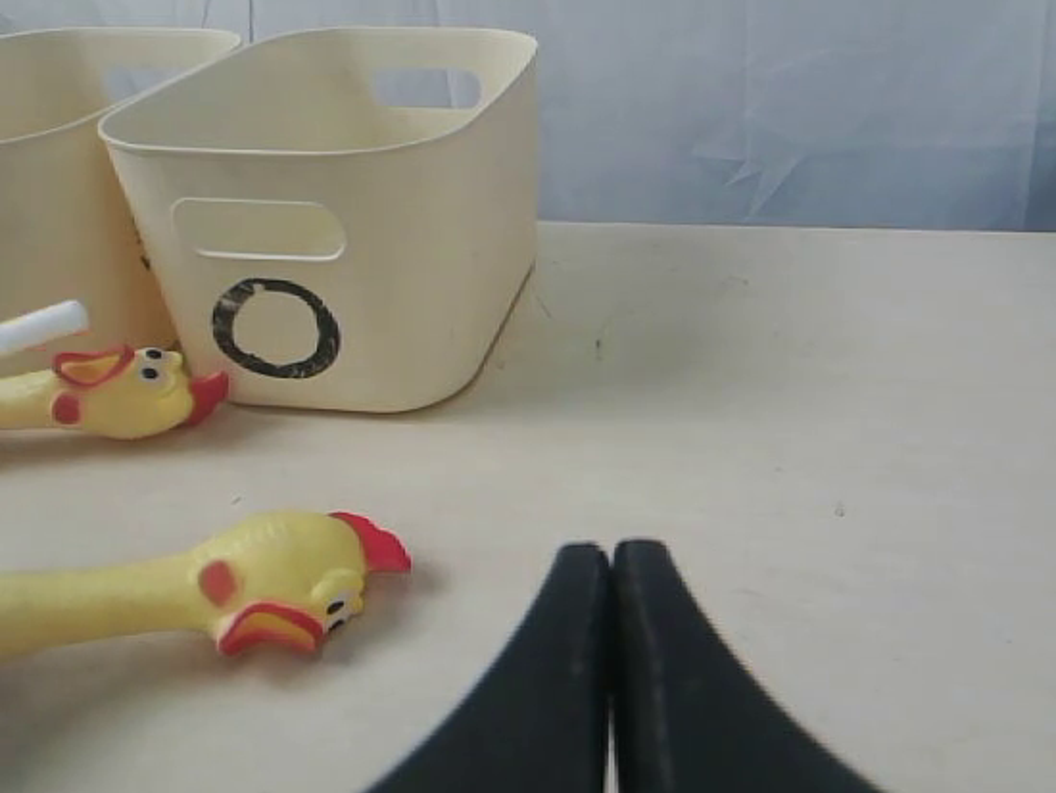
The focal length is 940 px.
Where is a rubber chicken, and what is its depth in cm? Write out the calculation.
Pixel: (125, 392)
Edge pixels: (114, 350), (114, 436)
Apparent span = 436 - 350 = 86 px
Real span ~ 4.2 cm
Distance from the camera = focal length * real span / apparent span = 940 * 4.2 / 86 = 45.9 cm
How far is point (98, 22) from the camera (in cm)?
83.7
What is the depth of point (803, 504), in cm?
42.2
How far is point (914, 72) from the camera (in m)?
0.724
